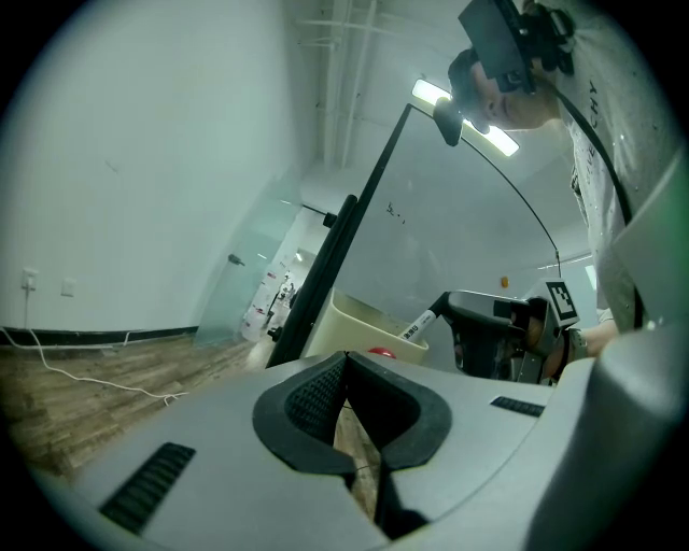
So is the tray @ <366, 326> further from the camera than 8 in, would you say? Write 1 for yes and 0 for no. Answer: 0
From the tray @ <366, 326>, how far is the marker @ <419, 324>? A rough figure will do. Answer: 3 in
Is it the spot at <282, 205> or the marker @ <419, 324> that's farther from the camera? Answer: the spot at <282, 205>
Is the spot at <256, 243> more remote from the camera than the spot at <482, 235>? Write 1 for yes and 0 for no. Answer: 1
